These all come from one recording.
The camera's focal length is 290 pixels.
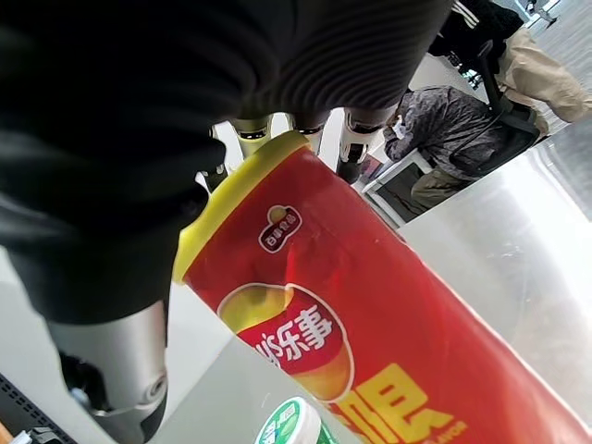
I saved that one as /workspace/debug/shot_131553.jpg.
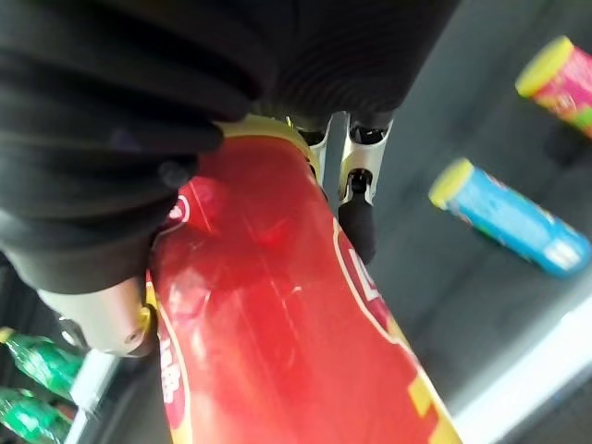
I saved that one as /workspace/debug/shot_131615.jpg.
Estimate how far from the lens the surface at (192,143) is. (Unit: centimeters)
6.5 cm
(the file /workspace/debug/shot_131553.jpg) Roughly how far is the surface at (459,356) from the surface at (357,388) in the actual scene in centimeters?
4.2 cm
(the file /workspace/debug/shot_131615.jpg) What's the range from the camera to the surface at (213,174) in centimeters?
9.4 cm
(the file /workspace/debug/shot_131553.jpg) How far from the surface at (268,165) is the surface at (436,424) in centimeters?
12.2 cm
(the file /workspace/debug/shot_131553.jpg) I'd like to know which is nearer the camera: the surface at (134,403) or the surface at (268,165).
the surface at (134,403)
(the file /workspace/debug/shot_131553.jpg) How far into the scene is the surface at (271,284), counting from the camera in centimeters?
11.1 cm
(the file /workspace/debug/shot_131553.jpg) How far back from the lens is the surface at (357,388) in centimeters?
11.7 cm
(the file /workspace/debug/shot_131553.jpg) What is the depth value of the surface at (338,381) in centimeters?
11.7 cm
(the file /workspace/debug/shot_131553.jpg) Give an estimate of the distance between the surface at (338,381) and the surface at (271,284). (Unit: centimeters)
4.8 cm
